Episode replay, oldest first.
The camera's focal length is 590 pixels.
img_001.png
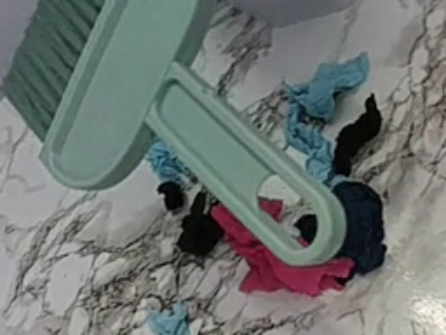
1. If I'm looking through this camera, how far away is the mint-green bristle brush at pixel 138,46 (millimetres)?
201
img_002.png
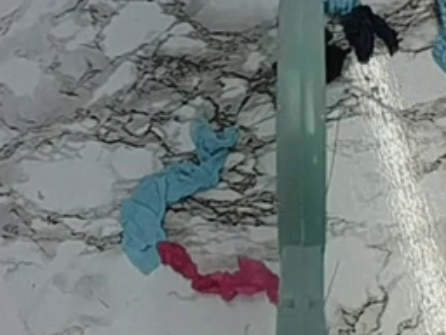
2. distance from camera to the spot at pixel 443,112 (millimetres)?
368
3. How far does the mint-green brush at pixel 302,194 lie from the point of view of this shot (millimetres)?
116
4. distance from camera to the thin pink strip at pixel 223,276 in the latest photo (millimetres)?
380
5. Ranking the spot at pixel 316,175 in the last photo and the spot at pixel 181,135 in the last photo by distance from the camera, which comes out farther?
spot at pixel 181,135 in the last photo
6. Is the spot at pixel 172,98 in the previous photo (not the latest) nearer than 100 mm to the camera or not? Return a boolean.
False
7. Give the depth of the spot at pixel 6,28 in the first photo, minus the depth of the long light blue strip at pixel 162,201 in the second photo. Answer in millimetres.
227
